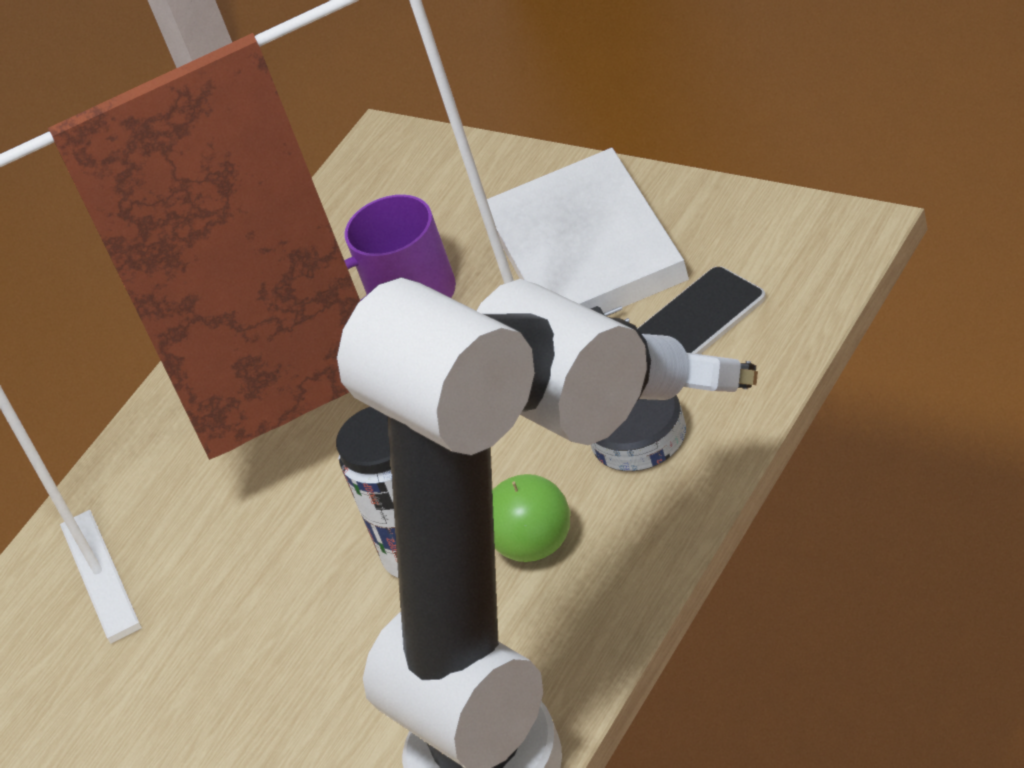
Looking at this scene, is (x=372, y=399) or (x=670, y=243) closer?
(x=372, y=399)

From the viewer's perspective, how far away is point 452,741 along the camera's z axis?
173.9cm

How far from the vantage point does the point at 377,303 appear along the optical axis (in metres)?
1.636

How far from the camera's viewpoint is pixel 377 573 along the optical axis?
2.044m

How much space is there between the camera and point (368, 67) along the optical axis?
399.5 centimetres

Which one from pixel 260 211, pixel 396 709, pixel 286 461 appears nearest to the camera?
pixel 396 709

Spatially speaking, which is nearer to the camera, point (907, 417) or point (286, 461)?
point (286, 461)

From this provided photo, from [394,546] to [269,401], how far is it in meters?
0.178

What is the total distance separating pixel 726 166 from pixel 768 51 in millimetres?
275

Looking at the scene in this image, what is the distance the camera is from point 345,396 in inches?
87.08

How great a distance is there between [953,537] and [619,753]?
0.506 meters

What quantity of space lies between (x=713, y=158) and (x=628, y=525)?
1.675 m

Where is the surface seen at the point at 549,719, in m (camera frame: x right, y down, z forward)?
(0.029, 0.261, 1.845)

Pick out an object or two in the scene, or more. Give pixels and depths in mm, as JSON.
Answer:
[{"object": "phone", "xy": [706, 310], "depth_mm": 2163}]

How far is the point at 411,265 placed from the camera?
2217 millimetres

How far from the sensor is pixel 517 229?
2.279 m

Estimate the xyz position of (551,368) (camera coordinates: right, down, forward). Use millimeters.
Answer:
(28, -11, 1688)

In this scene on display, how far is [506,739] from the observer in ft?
5.850
